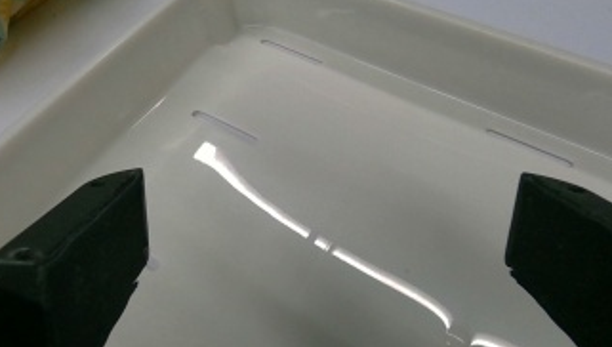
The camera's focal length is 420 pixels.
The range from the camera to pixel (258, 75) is 0.196 m.
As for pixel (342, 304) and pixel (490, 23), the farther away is pixel (490, 23).
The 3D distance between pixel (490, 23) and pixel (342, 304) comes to 0.171 m.
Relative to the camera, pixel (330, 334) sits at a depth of 0.139 m.
